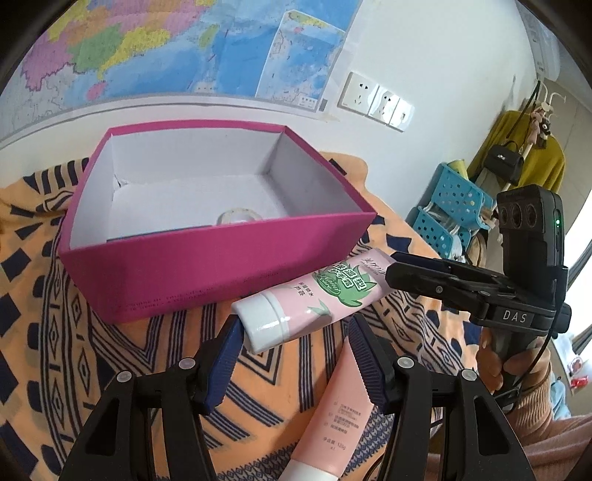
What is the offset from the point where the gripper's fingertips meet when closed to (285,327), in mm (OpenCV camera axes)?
(-6, 2, -10)

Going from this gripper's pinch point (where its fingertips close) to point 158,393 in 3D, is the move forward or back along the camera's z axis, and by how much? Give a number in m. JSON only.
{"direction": "back", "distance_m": 0.070}

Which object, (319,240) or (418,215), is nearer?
(319,240)

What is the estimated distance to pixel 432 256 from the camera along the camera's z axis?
1.325 ft

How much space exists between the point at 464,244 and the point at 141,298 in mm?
1177

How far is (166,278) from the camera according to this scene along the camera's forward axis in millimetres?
149

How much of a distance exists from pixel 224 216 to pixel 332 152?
30.3cm

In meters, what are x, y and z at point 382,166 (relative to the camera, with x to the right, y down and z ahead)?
(0.238, -0.259, 0.567)

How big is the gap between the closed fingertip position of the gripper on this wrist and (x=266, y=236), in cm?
7.0

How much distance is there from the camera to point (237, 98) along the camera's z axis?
291mm

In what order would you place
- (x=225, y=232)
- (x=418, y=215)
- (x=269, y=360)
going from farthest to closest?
(x=418, y=215) > (x=269, y=360) > (x=225, y=232)

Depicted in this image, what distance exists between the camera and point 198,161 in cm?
30.8

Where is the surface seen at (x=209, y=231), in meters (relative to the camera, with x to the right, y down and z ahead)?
(-0.056, -0.018, 0.138)

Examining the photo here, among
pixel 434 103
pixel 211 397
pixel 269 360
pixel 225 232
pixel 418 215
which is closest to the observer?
pixel 211 397

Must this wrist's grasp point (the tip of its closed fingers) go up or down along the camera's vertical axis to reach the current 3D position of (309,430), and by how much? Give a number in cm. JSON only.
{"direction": "down", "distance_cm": 9.6}

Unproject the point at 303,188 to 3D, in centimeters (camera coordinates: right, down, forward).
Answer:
(0.9, -10.4, 32.3)

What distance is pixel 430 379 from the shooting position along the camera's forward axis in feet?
0.20

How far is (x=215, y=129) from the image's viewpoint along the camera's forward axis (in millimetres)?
282

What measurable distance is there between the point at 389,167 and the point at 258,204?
45.0cm

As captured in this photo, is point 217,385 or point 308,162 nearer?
point 217,385

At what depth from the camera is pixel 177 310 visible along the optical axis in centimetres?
19.1

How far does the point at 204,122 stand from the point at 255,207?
0.15 metres

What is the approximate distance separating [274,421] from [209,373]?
0.12 m

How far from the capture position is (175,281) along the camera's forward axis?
15.8 centimetres

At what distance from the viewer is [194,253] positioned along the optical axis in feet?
0.48

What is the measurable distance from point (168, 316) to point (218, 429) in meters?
0.11
